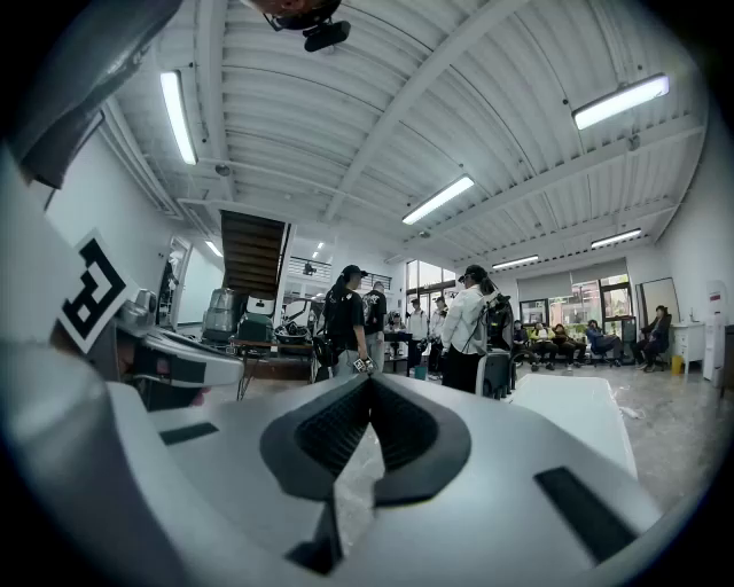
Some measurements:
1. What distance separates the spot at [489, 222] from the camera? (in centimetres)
The spot at [489, 222] sits about 281.0 centimetres away.
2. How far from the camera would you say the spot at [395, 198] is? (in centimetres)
258.6 centimetres, roughly.
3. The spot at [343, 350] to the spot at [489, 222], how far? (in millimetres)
roughly 3380 millimetres
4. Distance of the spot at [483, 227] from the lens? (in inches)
Close to 117.6 inches.
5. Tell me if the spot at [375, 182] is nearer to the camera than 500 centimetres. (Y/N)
Y
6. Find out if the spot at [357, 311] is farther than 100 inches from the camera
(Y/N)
N
